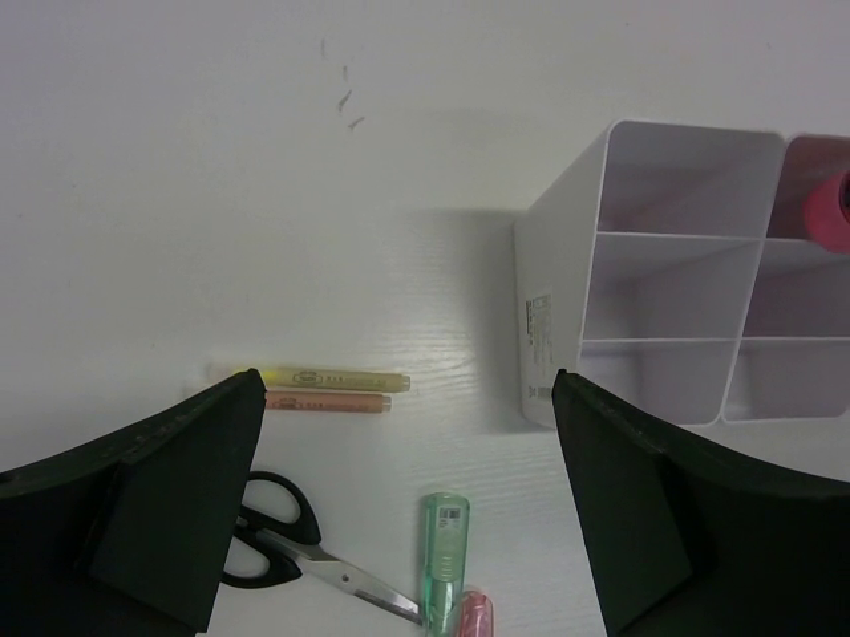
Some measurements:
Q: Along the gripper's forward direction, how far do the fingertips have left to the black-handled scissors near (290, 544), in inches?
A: 0.5in more.
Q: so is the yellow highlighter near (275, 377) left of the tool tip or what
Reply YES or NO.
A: YES
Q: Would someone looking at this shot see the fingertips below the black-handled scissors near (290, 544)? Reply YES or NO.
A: NO.
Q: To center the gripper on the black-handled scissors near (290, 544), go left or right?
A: The black-handled scissors near (290, 544)? left.
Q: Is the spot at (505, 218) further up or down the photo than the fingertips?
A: In the photo, the spot at (505, 218) appears further up.
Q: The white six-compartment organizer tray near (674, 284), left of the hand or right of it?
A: Looks like right.
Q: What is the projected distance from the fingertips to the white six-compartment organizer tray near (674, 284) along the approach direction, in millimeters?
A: About 145mm along the axis.
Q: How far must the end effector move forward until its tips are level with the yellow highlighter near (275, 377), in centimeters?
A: I'd say 9.2cm.
